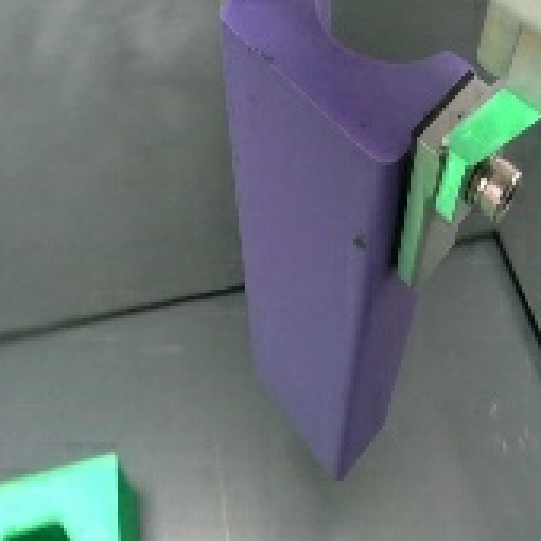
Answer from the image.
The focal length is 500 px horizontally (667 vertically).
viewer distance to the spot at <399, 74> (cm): 12
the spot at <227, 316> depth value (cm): 38
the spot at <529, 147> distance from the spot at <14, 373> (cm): 42
